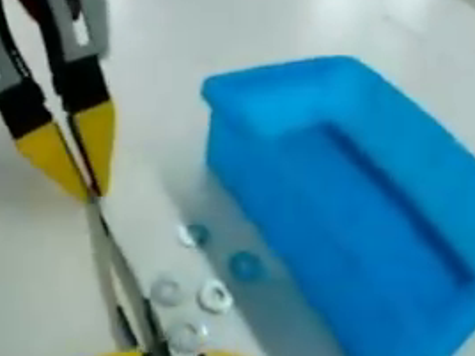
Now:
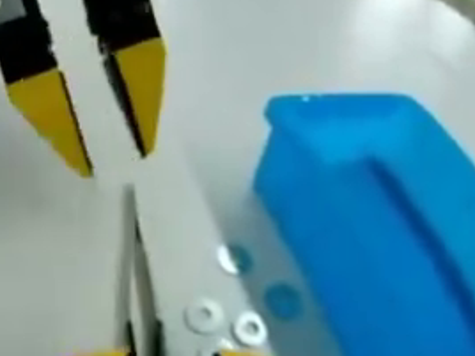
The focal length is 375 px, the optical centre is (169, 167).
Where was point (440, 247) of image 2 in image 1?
[404, 197]
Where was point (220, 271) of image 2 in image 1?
[181, 246]
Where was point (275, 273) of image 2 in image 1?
[236, 244]
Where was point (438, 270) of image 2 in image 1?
[405, 219]
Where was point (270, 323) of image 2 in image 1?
[234, 287]
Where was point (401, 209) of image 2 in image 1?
[359, 167]
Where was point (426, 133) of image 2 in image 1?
[372, 90]
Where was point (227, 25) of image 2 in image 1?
[174, 21]
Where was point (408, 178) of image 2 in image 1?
[362, 136]
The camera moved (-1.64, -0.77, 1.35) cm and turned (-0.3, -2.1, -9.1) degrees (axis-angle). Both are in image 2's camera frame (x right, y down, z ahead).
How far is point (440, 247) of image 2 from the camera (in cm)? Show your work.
Match in image 1: (404, 197)
Lens distortion: too large to triangulate
Depth by eye ≈ 18.5 cm
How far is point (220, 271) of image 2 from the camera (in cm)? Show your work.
Match in image 1: (181, 246)
Lens distortion: small
With the camera's turn undone = (181, 246) rotated by (0.3, 2.1, 9.1) degrees = (182, 246)
Shift in x = 182 − 220 = -38 px
Pixels from centre = 182 − 169 = 13 px
Depth = (focal length × move right − pixels from centre × move ahead) ÷ shift = (375 × (-1.64) − 13 × 1.35) ÷ (-38) = (-615 − 17.55) ÷ (-38) = -632.55 ÷ (-38) = 16.6 cm
